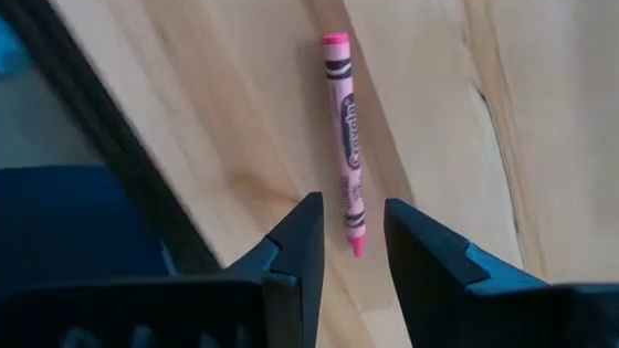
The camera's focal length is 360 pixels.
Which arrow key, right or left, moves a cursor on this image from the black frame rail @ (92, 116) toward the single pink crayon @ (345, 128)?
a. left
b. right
b
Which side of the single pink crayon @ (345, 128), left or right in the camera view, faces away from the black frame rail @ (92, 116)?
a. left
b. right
b
